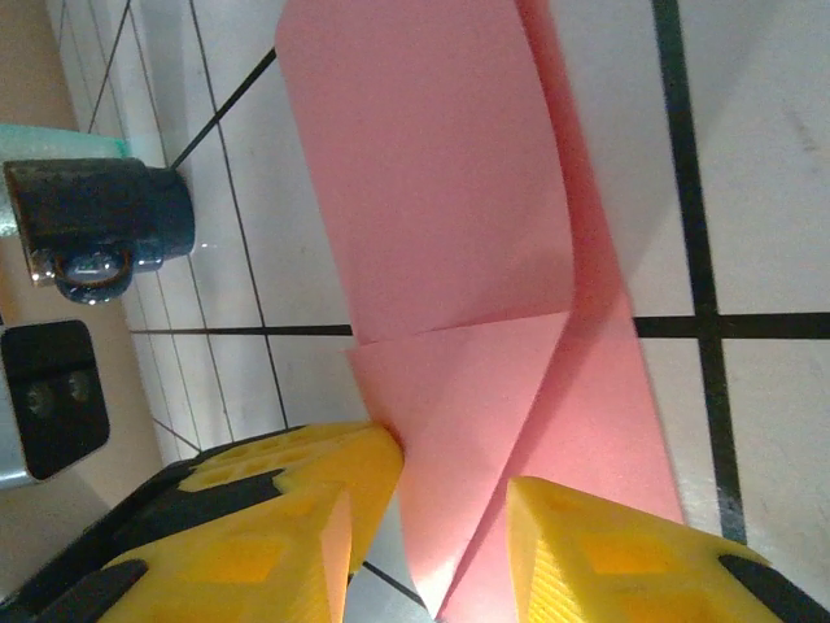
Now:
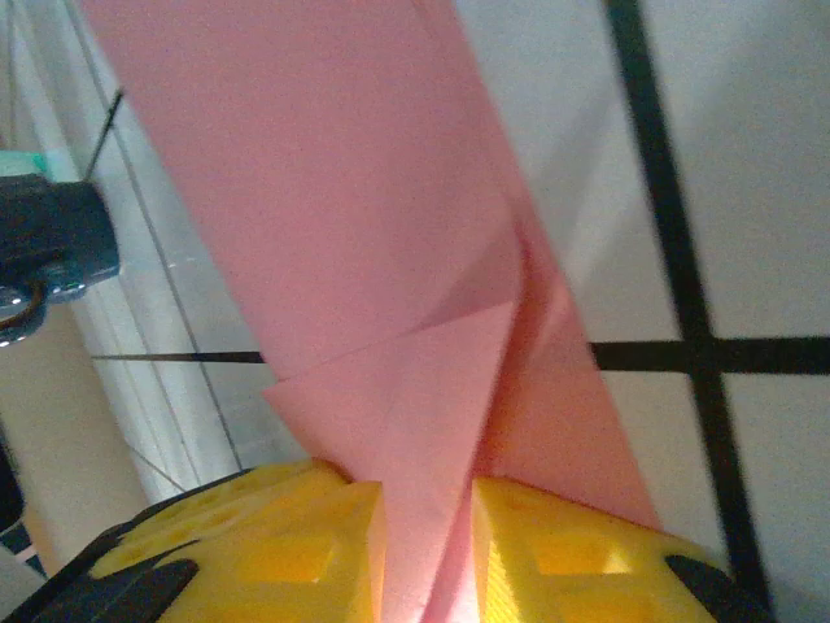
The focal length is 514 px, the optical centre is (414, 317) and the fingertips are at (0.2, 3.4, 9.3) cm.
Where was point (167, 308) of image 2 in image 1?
[239, 285]
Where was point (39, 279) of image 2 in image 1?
[129, 250]
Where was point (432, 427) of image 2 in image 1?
[481, 410]
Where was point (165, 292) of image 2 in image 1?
[239, 271]
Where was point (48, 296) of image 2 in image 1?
[134, 265]
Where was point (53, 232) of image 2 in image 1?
[145, 210]
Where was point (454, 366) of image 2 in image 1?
[509, 358]
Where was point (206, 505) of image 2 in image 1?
[269, 450]
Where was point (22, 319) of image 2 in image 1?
[113, 283]
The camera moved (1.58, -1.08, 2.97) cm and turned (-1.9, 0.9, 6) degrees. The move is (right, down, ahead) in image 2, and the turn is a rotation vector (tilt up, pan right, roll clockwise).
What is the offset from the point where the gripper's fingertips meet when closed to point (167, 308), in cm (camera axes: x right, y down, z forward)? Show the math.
Same point in image 1: (239, 285)
Lens distortion: small
Without the rotation = (239, 285) rotated by (1.9, -0.9, -6) degrees = (226, 287)
Disparity in x = 226 - 167 = 59 px
Pixels from centre = 226 - 414 = -188 px
Depth = (focal length × move right - pixels from centre × move ahead) / disparity = (514 × 1.58 - (-188) × 2.97) / 59 = (812.12 - (-558.36)) / 59 = 1370.48 / 59 = 23.2 cm
Right of the camera = (x - centre x) × depth / focal length = (167 - 414) × 23.2 / 514 = -11.1 cm
Down from the camera = (y - centre y) × depth / focal length = (308 - 317) × 23.2 / 514 = -0.4 cm
Offset = (right, down, depth) - fingertips = (-11.1, -0.4, 23.2) - (0.2, 3.4, 9.3) = (-11.3, -3.8, 13.9) cm
Would the fingertips close on that exact spot? no
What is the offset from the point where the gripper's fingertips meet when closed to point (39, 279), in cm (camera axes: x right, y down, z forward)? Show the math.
Same point in image 1: (129, 250)
Lens distortion: small
Without the rotation = (129, 250) rotated by (1.9, -0.9, -6) degrees = (111, 263)
Disparity in x = 111 - 39 = 72 px
Pixels from centre = 111 - 414 = -303 px
Depth = (focal length × move right - pixels from centre × move ahead) / disparity = (514 × 1.58 - (-303) × 2.97) / 72 = (812.12 - (-899.91)) / 72 = 1712.03 / 72 = 23.8 cm
Right of the camera ≈ -17.6 cm
Down from the camera ≈ -1.8 cm
Offset = (right, down, depth) - fingertips = (-17.6, -1.8, 23.8) - (0.2, 3.4, 9.3) = (-17.8, -5.2, 14.5) cm
Would the fingertips close on that exact spot? no
